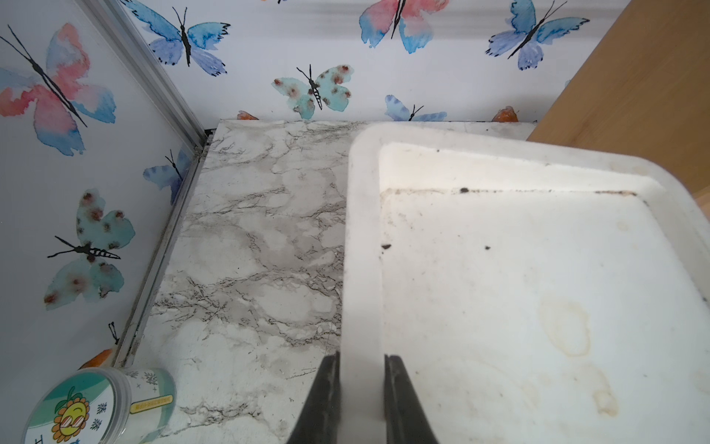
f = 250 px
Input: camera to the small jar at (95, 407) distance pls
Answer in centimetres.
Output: Roughly 23.3 centimetres
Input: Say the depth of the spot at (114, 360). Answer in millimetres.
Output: Roughly 372 millimetres
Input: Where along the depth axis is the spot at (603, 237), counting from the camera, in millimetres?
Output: Roughly 133 millimetres
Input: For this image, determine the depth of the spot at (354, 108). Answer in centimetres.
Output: Roughly 50.2 centimetres
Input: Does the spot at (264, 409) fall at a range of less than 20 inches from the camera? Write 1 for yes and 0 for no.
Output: 1
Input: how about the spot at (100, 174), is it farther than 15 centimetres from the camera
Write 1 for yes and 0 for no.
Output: 1
